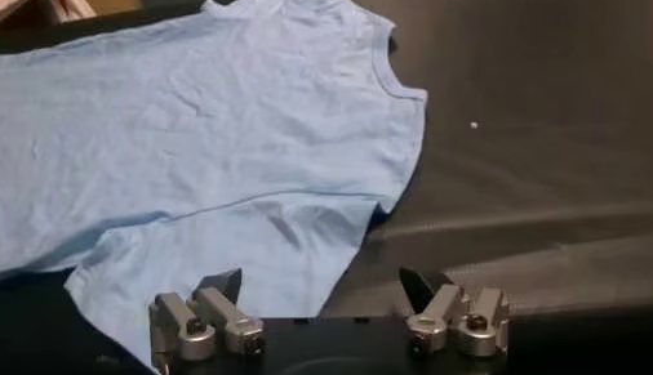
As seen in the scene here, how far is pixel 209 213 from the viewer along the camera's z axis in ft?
1.024

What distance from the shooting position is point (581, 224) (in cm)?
27.8

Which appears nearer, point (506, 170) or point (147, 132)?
point (506, 170)

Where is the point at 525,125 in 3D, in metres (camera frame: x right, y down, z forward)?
(0.161, -0.050, 0.352)

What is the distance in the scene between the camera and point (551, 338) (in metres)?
0.234

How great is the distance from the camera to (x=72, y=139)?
0.404 metres

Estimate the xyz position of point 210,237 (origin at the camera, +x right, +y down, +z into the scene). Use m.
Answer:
(-0.082, 0.035, 0.296)

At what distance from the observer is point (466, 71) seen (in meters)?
0.418

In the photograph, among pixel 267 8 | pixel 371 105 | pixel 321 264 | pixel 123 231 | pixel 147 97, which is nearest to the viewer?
pixel 321 264

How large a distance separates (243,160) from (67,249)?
0.146m

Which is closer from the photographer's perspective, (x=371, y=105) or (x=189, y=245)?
(x=189, y=245)

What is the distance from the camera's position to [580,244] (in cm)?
26.9

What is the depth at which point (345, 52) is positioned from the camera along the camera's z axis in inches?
18.31

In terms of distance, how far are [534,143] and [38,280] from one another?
38.2 cm

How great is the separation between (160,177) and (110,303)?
0.116 m

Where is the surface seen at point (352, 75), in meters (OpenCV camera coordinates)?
(0.026, -0.113, 0.428)

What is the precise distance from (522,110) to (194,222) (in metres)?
0.284

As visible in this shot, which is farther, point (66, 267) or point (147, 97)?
point (147, 97)

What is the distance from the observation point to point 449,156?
33.7cm

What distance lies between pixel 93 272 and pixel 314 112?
0.224 metres

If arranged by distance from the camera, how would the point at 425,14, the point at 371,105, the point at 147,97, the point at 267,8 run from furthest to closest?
the point at 267,8 → the point at 425,14 → the point at 147,97 → the point at 371,105

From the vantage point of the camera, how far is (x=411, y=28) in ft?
1.627

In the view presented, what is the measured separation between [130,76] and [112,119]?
9.2cm
